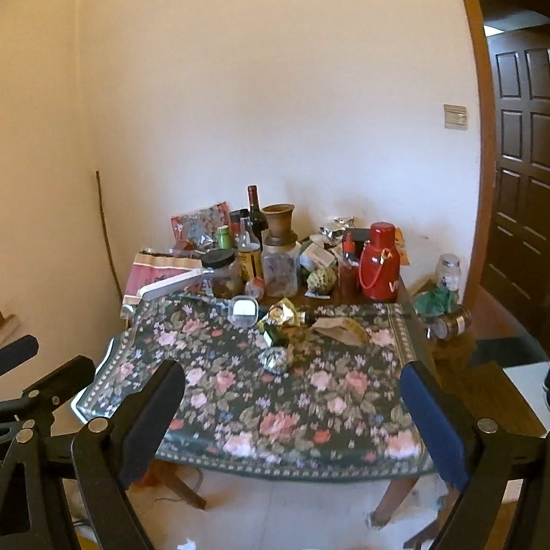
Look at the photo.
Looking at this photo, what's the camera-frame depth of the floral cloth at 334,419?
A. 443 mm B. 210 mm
A

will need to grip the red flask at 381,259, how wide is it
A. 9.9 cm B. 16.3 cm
A

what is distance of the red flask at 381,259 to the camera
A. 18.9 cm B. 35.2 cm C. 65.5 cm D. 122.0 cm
C

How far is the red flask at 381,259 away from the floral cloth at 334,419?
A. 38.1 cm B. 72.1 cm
A

